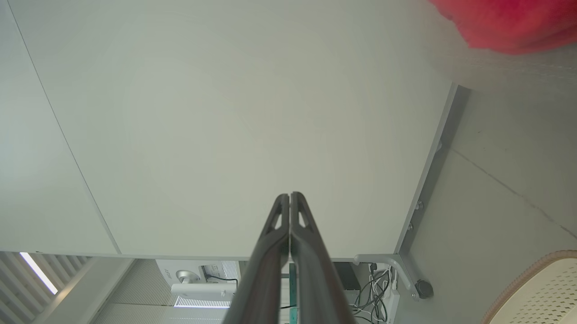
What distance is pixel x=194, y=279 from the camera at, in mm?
1313

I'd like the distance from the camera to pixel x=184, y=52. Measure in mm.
567

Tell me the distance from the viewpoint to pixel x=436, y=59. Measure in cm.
28.5

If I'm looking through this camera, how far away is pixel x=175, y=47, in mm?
559

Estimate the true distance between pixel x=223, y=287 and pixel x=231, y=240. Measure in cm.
53.7

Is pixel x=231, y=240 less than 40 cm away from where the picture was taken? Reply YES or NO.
NO

